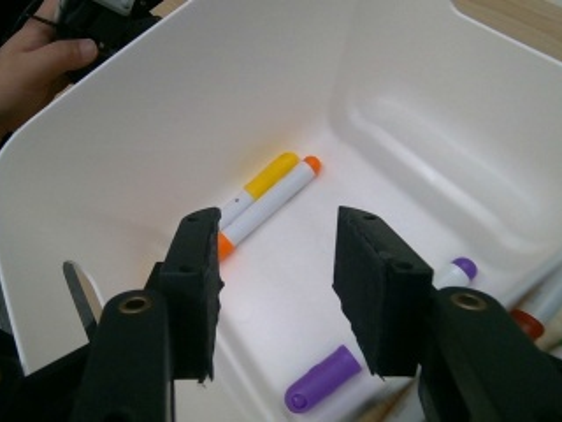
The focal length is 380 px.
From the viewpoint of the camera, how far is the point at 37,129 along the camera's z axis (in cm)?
17.3

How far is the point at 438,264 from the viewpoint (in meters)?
0.25

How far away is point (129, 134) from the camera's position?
20.9cm

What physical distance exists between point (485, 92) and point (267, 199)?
0.15m

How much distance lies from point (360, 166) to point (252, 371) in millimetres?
163

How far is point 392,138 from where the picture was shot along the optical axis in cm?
28.8

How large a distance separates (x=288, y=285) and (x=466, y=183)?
0.13 metres

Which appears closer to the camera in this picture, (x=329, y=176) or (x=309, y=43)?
(x=309, y=43)

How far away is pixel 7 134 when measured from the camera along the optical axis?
1.007 ft

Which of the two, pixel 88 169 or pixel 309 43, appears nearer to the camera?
pixel 88 169

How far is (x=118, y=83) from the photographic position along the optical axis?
0.19 m

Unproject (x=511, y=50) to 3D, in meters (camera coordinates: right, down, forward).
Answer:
(0.118, -0.083, 0.207)

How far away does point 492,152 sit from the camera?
25.2 cm

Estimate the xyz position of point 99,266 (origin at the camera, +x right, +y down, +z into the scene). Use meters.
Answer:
(-0.104, 0.032, 0.210)

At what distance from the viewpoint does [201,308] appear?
7.2 cm

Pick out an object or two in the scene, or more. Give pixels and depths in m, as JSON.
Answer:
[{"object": "yellow-capped marker", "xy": [260, 180], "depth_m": 0.284}, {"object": "orange-capped marker", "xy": [273, 203], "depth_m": 0.279}]

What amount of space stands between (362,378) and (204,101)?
0.19 metres

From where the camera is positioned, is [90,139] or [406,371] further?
[90,139]
